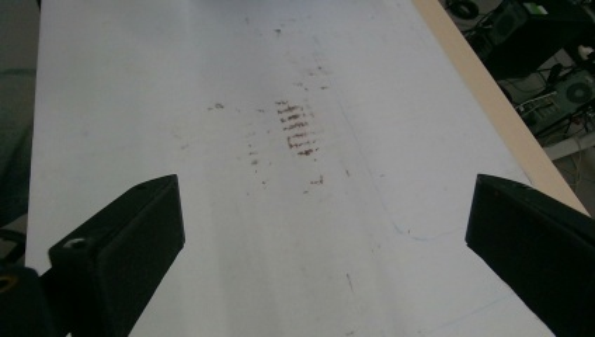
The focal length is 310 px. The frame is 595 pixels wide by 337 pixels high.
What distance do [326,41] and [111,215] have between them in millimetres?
386

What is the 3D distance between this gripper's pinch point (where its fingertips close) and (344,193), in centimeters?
19.8

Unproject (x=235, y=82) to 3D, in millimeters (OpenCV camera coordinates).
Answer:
(-69, -96, 339)

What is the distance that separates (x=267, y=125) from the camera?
12.69 inches

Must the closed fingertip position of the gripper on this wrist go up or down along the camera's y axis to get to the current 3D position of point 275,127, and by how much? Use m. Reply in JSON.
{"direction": "up", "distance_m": 0.050}

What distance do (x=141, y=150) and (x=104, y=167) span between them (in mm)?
33

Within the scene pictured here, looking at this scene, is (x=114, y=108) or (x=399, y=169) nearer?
(x=114, y=108)

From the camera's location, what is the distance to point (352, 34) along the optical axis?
1.385 feet

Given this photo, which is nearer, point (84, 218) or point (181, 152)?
point (84, 218)

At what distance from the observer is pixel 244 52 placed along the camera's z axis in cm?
36.3

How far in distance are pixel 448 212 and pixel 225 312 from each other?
0.794 ft

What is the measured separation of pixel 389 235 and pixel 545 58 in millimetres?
1683

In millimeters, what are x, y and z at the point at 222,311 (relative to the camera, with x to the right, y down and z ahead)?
(-58, 111, 236)

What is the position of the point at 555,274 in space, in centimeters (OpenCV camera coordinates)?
(5.7, 2.4, 6.7)

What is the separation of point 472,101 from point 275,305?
1.197 ft

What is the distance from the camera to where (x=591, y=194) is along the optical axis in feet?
4.559

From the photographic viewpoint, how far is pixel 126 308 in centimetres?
6.6

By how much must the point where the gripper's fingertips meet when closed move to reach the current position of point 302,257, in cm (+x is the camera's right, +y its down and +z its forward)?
(-0.4, 7.2, 15.6)

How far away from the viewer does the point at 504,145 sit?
388 mm

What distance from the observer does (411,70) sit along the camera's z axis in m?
0.414

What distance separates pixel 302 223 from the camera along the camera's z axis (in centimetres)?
28.2

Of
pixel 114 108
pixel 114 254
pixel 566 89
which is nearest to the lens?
pixel 114 254

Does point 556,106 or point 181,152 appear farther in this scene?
point 556,106

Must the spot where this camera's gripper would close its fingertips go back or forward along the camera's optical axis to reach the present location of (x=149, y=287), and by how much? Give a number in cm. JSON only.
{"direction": "back", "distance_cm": 3.6}

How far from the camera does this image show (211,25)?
371 mm

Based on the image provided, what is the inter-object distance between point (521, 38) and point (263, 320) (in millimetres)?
1587

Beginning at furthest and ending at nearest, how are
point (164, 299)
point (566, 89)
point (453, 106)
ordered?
point (566, 89) → point (453, 106) → point (164, 299)
